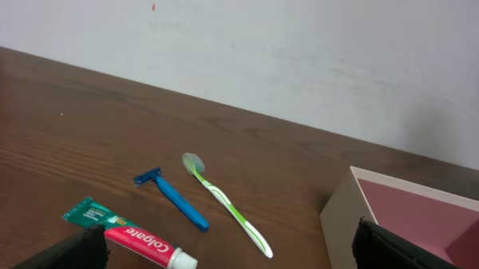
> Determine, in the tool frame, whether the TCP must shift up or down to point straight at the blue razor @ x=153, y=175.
down
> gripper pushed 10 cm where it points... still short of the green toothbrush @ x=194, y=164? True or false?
true
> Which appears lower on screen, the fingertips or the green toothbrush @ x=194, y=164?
the fingertips
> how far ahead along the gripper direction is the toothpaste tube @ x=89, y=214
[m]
about 0.141 m
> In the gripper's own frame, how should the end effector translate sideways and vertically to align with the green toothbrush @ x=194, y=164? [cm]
left: 4.6 cm and down: 12.3 cm
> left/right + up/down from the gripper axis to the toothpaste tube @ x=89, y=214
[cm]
left: 14.4 cm and down: 11.5 cm
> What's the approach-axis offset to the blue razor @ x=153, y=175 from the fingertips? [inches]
about 8.7 in
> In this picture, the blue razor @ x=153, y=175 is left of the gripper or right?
left
